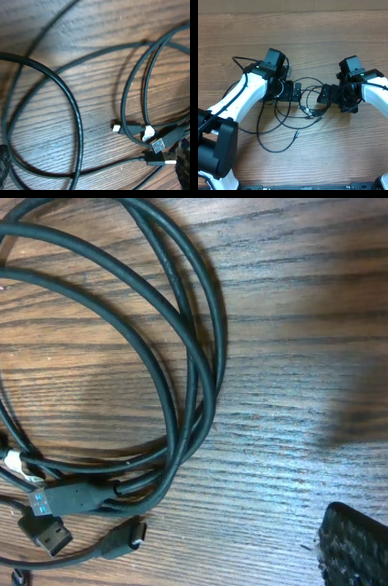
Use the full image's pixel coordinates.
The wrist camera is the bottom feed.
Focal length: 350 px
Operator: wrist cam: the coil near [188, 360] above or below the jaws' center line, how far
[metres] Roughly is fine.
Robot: Offset is 0.03 metres up.
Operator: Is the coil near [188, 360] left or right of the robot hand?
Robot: right
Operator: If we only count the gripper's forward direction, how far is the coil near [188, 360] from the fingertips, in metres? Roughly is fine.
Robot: Roughly 0.04 metres.
